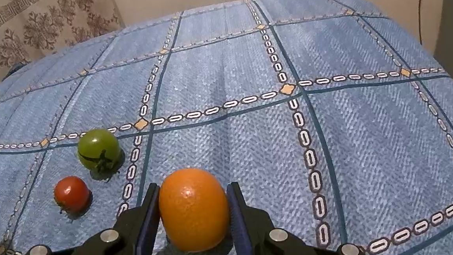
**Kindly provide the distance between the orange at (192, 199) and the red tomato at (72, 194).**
10.2cm.

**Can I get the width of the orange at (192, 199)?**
3.0cm.

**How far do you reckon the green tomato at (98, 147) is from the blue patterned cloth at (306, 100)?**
15.7cm.

